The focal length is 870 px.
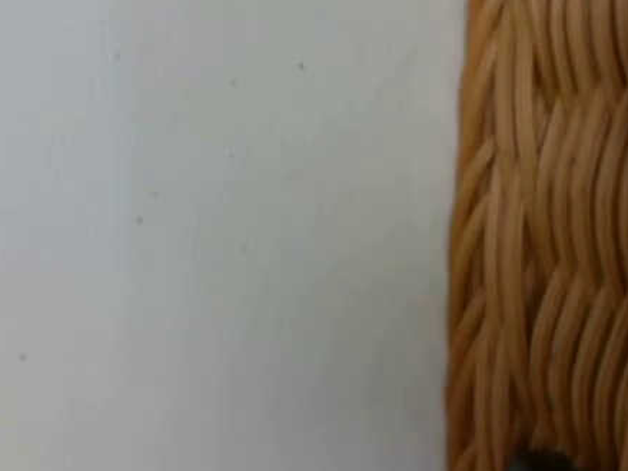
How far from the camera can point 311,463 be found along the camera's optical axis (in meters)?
0.145

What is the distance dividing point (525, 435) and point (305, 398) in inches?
1.40

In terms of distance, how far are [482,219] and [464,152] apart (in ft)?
0.040

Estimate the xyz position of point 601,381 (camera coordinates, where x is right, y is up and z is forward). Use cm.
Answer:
(3.6, -1.8, 11.3)

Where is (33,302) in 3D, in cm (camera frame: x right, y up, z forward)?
(-3.8, -0.9, 11.9)

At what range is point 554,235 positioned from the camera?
12.2 cm

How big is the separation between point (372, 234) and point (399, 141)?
0.016 m

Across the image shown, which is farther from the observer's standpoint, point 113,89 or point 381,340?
point 381,340

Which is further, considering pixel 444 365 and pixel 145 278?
pixel 444 365

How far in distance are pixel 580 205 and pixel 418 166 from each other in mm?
38

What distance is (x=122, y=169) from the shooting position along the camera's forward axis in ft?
0.407

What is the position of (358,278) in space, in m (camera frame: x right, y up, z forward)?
(0.007, -0.007, 0.146)

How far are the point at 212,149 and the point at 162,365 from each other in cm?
3.3

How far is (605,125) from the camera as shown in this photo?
4.58 inches

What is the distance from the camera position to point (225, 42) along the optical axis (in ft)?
0.435

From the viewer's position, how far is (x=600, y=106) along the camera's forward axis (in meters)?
0.117

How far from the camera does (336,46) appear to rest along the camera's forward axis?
141 millimetres

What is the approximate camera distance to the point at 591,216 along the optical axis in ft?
0.384

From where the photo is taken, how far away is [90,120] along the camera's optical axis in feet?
0.398

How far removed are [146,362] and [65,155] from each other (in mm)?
32

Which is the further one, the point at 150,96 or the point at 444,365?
the point at 444,365
